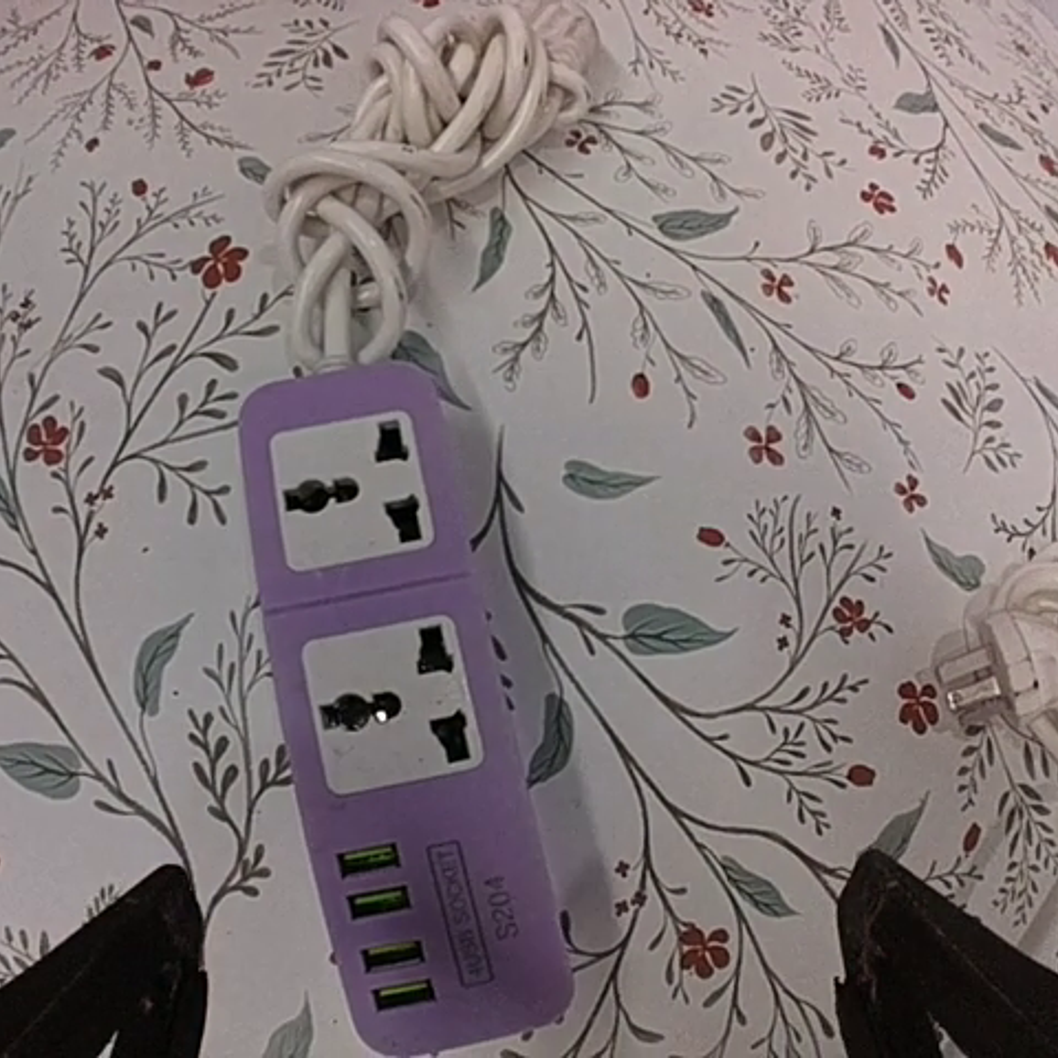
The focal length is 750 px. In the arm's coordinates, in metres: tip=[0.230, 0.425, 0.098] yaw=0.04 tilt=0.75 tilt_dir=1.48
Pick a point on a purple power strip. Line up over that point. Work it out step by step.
Purple power strip: at (490, 975)
Where the gripper would land: (486, 860)
Gap right in the picture ~ 0.001 m
Gap up in the picture ~ -0.026 m
Picture right, in the arm's axes = (cos(yaw), sin(yaw)) = (cos(0.04), sin(0.04)) = (0.999, 0.040)
Picture up, in the arm's axes = (-sin(yaw), cos(yaw)) = (-0.040, 0.999)
Move = gap right * picture right + gap up * picture up = 0.001 * (0.999, 0.040) + (-0.026) * (-0.040, 0.999) = (0.002, -0.026) m
Goal = tip + move = (0.230, 0.425) + (0.002, -0.026) = (0.232, 0.399) m
Distance to move = sqrt(0.002**2 + (-0.026)**2) = 0.026 m
Lined up to begin with (within 0.02 m)? 0.026 >= 0.02, so no
